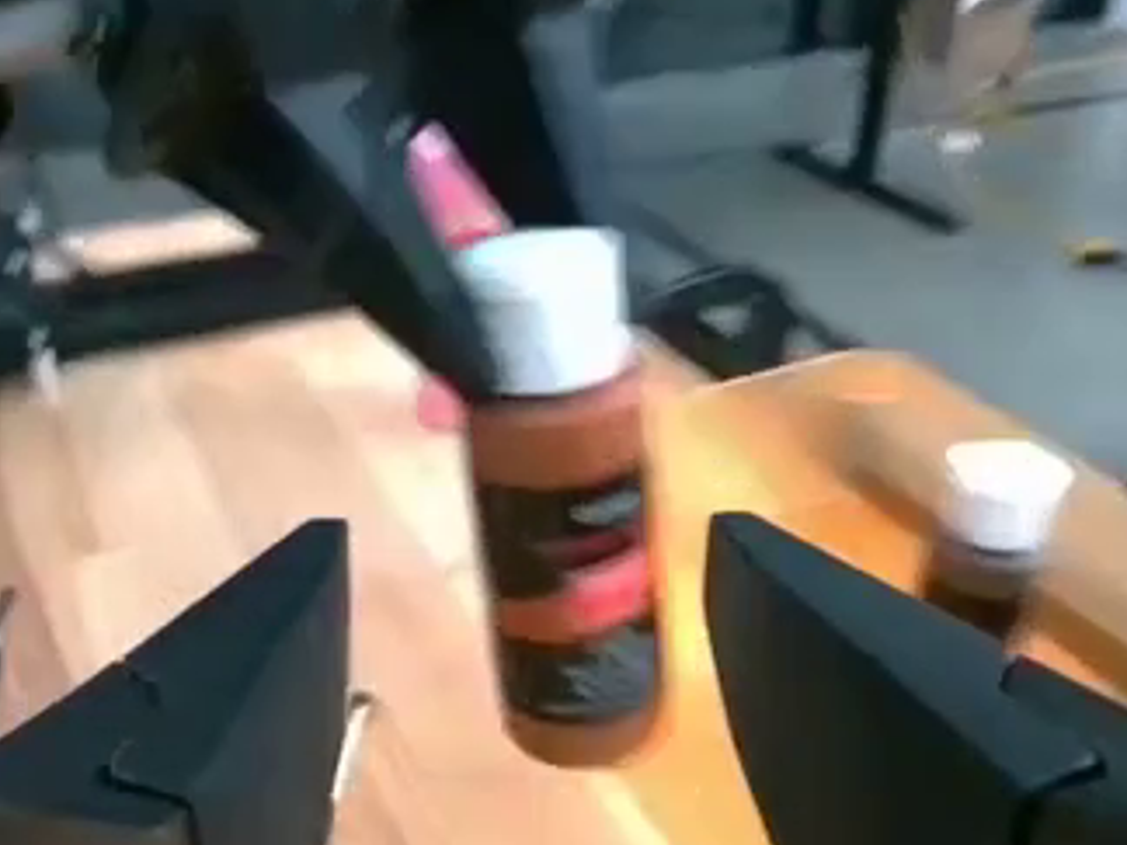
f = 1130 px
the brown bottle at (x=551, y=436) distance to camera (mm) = 188
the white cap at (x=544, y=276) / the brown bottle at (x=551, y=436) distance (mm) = 27
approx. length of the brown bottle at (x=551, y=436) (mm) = 101
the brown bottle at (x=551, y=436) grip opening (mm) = 29
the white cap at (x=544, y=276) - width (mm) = 25
